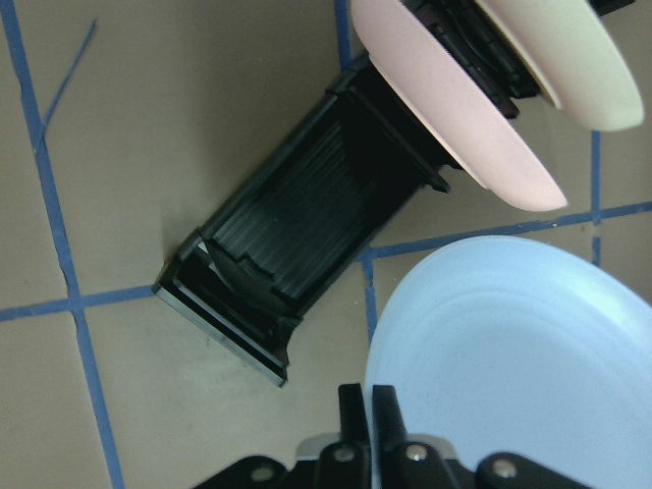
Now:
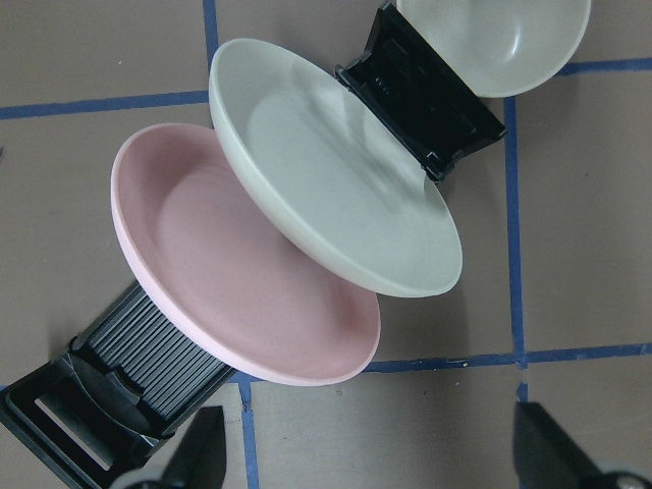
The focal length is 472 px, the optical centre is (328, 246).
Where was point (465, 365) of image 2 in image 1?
[554, 225]
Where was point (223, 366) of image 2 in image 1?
[352, 243]
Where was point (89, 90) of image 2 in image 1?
out of view
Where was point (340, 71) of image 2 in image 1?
out of view
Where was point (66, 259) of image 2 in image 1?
[176, 141]
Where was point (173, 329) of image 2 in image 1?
[302, 209]
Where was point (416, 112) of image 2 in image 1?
out of view
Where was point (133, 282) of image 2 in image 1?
[257, 163]
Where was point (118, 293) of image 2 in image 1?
[237, 177]
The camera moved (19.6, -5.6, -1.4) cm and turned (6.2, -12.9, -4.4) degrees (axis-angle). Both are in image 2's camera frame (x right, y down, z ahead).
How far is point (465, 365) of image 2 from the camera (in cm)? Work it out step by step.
Match in image 1: (554, 225)
Lens distortion: small
Corrected for the turn = (554, 225) rotated by (-6.2, 12.9, 4.4) degrees = (703, 302)
Parallax in x = 703 - 465 = 238 px
Pixels from centre = 703 - 328 = 375 px
Depth = (focal length × move right - pixels from centre × move ahead) / parallax = (472 × 19.6 - 375 × (-1.4)) / 238 = (9251.2 - (-525)) / 238 = 9776.2 / 238 = 41.1 cm
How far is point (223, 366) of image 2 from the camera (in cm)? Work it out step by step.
Match in image 1: (352, 243)
Lens distortion: small
Corrected for the turn = (352, 243) rotated by (-6.2, 12.9, 4.4) degrees = (460, 301)
Parallax in x = 460 - 223 = 237 px
Pixels from centre = 460 - 328 = 132 px
Depth = (focal length × move right - pixels from centre × move ahead) / parallax = (472 × 19.6 - 132 × (-1.4)) / 237 = (9251.2 - (-184.8)) / 237 = 9436 / 237 = 39.8 cm
